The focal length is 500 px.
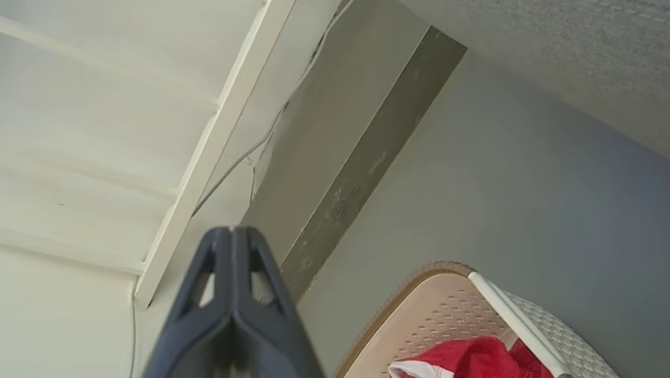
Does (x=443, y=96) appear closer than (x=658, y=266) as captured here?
No

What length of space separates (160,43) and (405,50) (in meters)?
0.506

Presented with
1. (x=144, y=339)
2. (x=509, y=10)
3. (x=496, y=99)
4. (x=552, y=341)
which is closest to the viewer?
(x=509, y=10)

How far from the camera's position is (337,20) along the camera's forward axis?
3.186ft

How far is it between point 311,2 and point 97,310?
2.444ft

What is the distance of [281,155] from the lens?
100.4cm

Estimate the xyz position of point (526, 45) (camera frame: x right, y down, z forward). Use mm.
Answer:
(100, -76, 296)

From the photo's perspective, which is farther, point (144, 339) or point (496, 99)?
point (144, 339)

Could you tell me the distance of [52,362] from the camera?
2.847 ft

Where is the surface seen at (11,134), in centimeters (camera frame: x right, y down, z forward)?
(-64.7, -11.4, 90.0)

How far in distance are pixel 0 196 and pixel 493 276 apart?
0.862 metres

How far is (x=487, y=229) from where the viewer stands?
64.2 cm

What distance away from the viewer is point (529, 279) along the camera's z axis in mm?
574

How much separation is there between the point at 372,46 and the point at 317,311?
1.468ft

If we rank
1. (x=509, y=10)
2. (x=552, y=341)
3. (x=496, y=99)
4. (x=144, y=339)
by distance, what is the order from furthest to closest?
(x=144, y=339)
(x=496, y=99)
(x=552, y=341)
(x=509, y=10)

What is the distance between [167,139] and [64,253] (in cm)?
33.2

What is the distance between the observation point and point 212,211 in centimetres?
109.9

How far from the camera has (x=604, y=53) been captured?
0.786 feet

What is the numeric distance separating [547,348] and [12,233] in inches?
34.50

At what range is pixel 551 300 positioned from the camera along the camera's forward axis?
548mm

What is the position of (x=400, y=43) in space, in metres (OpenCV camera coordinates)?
(0.091, -0.211, 0.771)

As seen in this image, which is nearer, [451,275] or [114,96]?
[451,275]

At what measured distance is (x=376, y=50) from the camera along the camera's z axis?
826mm
